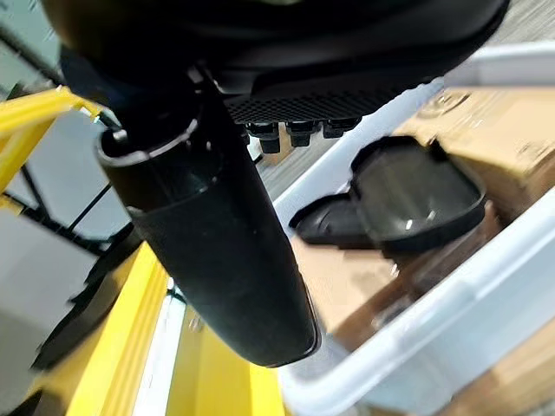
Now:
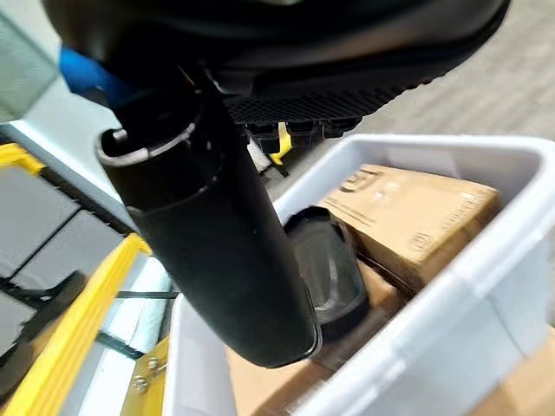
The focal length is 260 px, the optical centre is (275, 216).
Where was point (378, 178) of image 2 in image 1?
[464, 102]
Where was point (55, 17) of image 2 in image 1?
on the gripper
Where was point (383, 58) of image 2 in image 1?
on the gripper
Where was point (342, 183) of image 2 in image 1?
[415, 113]
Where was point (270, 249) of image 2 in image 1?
on the gripper
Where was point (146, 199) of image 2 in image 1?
on the gripper
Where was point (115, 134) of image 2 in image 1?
on the gripper
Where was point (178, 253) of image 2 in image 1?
on the gripper
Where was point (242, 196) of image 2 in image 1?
on the gripper
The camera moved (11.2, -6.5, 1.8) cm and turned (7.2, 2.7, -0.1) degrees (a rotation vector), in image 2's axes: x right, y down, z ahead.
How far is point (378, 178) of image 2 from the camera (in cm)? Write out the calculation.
In image 1: (464, 102)
Lens distortion: small
With the camera's turn undone = (464, 102) rotated by (-7.2, -2.7, 0.1) degrees = (438, 142)
Parallax in x = 438 - 378 = 60 px
Pixels from centre = 438 - 275 = 163 px
Depth = (focal length * move right - pixels from centre * move ahead) / parallax = (260 * 11.2 - 163 * 1.8) / 60 = (2912 - 293.4) / 60 = 2618.6 / 60 = 43.6 cm
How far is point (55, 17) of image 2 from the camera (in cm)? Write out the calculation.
In image 1: it moves with the camera, so can't triangulate
Depth: about 4.2 cm
